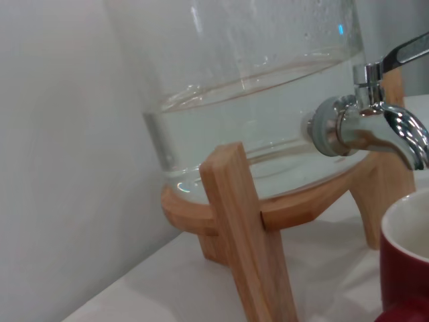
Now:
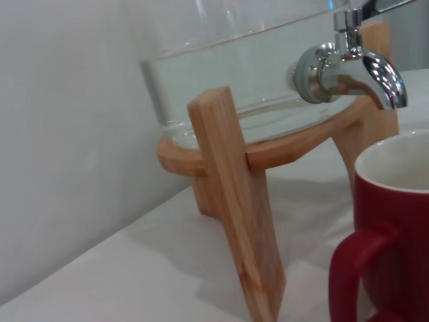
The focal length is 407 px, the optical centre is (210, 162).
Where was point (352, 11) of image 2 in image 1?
[373, 65]
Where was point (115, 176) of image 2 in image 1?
[114, 220]
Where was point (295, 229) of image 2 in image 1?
[308, 278]
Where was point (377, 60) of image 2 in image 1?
[400, 115]
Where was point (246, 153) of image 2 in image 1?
[261, 212]
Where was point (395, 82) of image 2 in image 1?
[422, 136]
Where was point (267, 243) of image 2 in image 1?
[285, 307]
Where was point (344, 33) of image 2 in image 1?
[366, 87]
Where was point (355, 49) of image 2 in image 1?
[378, 105]
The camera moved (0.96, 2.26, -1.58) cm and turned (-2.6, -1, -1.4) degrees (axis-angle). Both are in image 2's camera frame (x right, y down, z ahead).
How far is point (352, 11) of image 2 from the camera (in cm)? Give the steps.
In image 1: (373, 65)
Lens distortion: small
With the camera's turn undone = (373, 65) rotated by (2.6, 1, 1.4) degrees = (386, 49)
Parallax in y = 49 - 11 = 38 px
Pixels from centre = 49 - 162 = -113 px
Depth = (focal length * move down - pixels from centre * move ahead) / parallax = (407 * 2.26 - (-113) * (-1.58)) / 38 = (919.82 - 178.54) / 38 = 741.28 / 38 = 19.5 cm
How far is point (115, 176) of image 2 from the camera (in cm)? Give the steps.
In image 1: (114, 220)
Lens distortion: small
With the camera's turn undone = (114, 220) rotated by (2.6, 1, 1.4) degrees = (121, 199)
Parallax in y = 199 - 176 = 23 px
Pixels from centre = 199 - 162 = 37 px
Depth = (focal length * move down - pixels from centre * move ahead) / parallax = (407 * 2.26 - 37 * (-1.58)) / 23 = (919.82 - (-58.46)) / 23 = 978.28 / 23 = 42.5 cm
